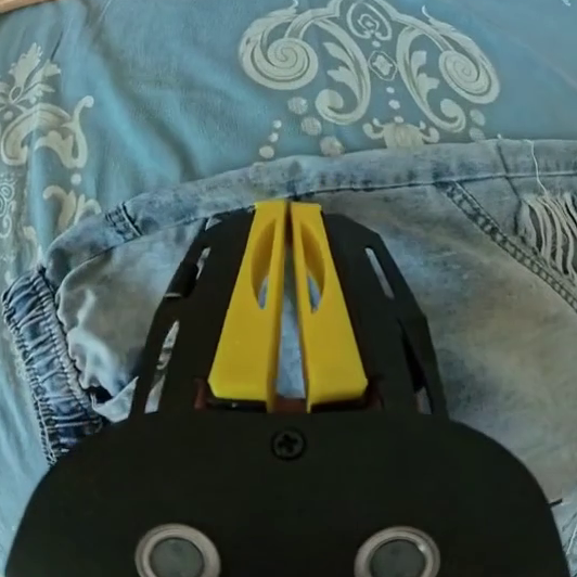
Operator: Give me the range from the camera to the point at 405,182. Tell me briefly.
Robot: Maybe 205mm.
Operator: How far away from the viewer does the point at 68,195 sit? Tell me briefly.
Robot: Approximately 200mm.
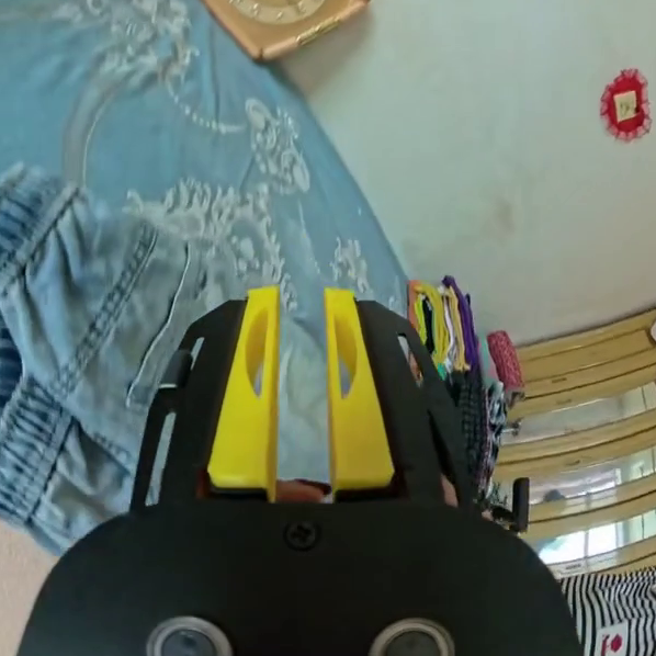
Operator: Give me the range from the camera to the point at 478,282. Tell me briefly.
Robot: Maybe 1413mm.
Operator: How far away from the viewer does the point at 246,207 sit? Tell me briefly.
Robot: Approximately 465mm.
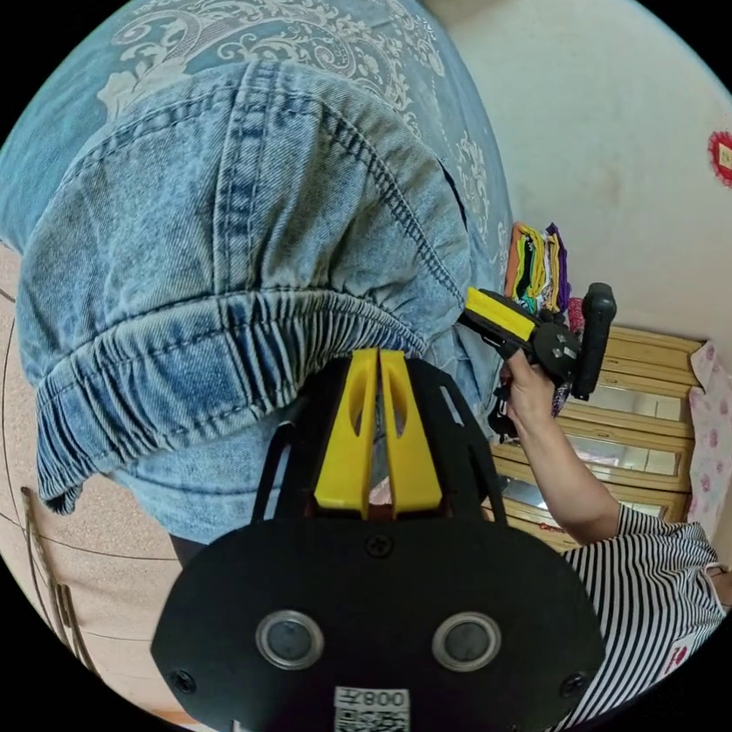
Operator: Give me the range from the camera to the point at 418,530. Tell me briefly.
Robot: Maybe 50mm.
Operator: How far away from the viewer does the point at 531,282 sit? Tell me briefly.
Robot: Approximately 771mm.
